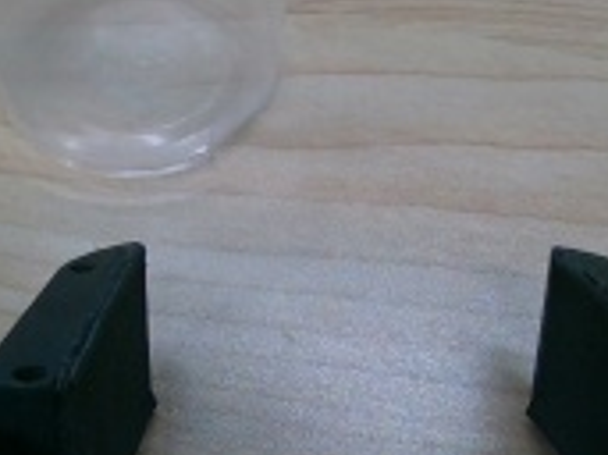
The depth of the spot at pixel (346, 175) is 12.9 centimetres.
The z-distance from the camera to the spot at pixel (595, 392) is 8.0 centimetres.
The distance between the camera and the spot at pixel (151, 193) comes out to 12.6 centimetres.
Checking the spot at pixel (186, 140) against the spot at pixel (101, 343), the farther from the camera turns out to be the spot at pixel (186, 140).
